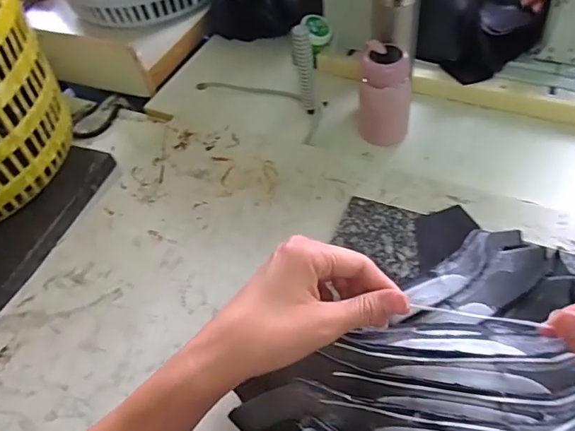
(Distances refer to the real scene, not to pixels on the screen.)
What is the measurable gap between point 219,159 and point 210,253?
167 mm

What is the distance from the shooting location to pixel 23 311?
600mm

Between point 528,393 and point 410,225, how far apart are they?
28.7cm

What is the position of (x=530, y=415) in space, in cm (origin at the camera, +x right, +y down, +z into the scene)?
(16.2, 13.3, 30.5)

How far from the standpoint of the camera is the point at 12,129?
0.641 m

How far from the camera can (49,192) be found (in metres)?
0.745

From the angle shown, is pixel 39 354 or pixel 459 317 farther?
pixel 39 354

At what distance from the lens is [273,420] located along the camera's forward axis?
36.1 cm

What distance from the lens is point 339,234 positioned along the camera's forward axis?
586 mm

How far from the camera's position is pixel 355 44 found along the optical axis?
2.704 ft

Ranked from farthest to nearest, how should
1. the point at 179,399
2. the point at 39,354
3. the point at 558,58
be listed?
the point at 558,58 → the point at 39,354 → the point at 179,399

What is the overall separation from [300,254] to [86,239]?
1.493 feet

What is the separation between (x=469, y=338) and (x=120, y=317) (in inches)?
15.77

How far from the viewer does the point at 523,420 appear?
30.0 centimetres

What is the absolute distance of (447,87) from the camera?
2.423 feet

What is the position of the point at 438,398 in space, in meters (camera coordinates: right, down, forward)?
(0.106, 0.128, 0.325)

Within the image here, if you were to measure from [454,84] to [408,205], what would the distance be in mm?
253

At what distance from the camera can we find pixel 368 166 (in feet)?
2.243

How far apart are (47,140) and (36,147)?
0.080 feet

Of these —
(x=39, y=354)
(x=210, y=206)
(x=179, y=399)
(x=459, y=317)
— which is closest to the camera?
(x=179, y=399)

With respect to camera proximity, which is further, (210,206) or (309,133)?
(309,133)

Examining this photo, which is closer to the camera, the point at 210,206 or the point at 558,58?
the point at 210,206

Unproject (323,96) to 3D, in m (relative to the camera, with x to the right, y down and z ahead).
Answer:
(0.062, -0.203, 0.805)
